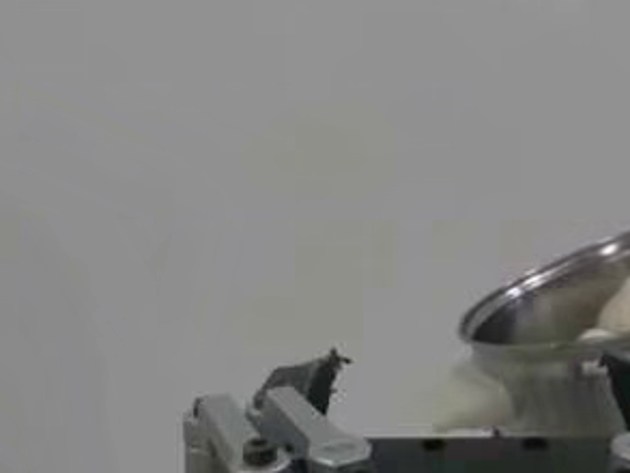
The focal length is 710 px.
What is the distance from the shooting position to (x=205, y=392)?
2.409ft

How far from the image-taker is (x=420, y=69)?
0.721 m

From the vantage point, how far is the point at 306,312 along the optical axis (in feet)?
2.396

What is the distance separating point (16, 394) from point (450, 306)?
429 mm

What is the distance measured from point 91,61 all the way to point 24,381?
1.029ft

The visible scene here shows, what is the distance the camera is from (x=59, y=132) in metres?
0.723

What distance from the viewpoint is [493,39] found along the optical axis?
719 mm

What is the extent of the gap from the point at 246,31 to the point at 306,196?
17.5cm

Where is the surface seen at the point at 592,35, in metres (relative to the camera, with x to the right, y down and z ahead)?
(0.297, -0.216, 0.718)

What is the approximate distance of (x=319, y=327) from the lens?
28.76 inches

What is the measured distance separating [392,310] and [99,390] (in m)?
0.294

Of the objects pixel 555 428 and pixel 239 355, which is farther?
pixel 239 355

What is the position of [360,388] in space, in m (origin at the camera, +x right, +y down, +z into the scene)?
(0.049, 0.154, 0.733)

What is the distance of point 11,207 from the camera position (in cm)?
72.7

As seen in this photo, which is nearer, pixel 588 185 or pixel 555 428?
pixel 555 428

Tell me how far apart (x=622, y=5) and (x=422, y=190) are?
0.298 metres

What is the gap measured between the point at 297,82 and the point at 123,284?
261mm

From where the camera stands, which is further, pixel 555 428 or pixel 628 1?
pixel 628 1

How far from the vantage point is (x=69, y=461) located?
0.739 meters

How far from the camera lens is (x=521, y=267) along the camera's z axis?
28.59 inches

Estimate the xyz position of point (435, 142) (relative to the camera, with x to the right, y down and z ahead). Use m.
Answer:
(0.126, -0.097, 0.723)
